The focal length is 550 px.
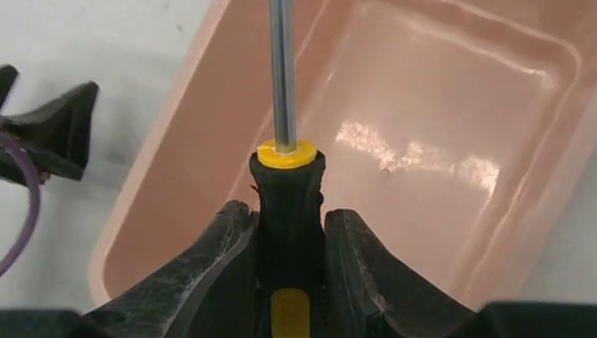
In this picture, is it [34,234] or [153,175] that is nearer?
[153,175]

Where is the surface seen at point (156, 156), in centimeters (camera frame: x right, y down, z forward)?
(-8.2, -0.8, 31.7)

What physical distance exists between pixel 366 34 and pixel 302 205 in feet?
1.049

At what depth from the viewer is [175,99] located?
1.031 ft

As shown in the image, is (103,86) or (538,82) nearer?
(538,82)

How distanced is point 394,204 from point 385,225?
1.7 centimetres

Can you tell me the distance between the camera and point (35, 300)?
1.695ft

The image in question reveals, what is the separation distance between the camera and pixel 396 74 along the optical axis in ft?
1.347

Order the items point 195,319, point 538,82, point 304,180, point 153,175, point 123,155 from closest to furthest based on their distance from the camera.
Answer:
point 195,319 → point 304,180 → point 153,175 → point 538,82 → point 123,155

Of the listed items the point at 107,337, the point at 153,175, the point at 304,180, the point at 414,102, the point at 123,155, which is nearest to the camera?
the point at 107,337

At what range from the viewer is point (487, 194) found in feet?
1.257

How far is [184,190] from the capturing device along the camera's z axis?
0.357m

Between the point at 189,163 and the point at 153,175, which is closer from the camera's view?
the point at 153,175

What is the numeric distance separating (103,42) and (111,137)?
0.304ft

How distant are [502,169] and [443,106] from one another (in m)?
0.061

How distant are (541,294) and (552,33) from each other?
0.174 m

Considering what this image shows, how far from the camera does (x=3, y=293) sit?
1.740ft

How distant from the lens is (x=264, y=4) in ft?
1.095

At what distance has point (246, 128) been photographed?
388 millimetres

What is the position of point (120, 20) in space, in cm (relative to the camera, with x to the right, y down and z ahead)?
(-16.7, -13.9, 50.7)

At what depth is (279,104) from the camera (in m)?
0.127

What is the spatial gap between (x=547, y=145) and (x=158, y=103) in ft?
1.046

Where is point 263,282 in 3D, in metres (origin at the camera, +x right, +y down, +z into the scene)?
(-0.008, 0.027, 0.131)
